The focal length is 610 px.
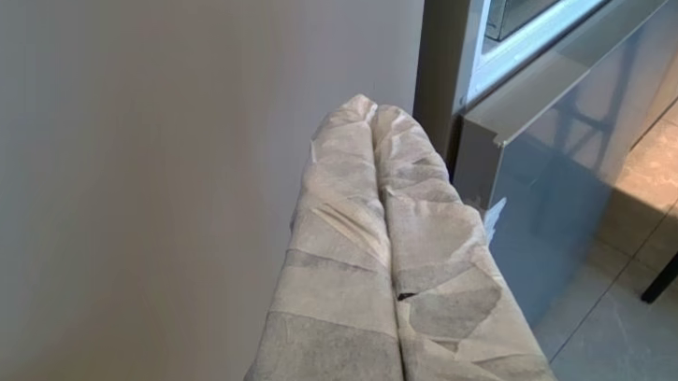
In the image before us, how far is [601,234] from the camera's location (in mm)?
1631

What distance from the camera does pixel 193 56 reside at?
39.8 centimetres

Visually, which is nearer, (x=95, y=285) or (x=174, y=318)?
(x=95, y=285)

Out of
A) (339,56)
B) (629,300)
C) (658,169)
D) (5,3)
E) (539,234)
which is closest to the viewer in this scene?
(5,3)

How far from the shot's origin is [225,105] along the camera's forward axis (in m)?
0.444

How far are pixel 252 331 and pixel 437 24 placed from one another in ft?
1.206

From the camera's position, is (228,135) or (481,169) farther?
(481,169)

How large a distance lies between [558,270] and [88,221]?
3.478ft

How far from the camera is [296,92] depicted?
1.624 feet

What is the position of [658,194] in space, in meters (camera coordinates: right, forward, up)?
(0.882, 1.745, -0.009)

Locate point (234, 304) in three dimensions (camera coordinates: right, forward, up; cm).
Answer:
(-10.2, 60.0, -10.9)

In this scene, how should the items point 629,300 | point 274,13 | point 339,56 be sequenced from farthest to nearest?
point 629,300
point 339,56
point 274,13

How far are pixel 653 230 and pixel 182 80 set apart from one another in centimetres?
156.1

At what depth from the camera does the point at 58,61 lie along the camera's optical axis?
332 millimetres

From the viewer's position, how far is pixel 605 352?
1.387m

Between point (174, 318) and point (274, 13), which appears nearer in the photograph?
point (274, 13)

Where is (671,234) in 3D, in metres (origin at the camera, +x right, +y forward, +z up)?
(0.861, 1.643, -0.112)

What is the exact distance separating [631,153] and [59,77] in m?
1.835

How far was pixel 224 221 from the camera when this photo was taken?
51.9 centimetres

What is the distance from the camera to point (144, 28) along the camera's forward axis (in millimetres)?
360

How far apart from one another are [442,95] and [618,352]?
996 millimetres

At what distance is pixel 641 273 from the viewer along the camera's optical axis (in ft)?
5.068

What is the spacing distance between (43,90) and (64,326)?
0.195 m
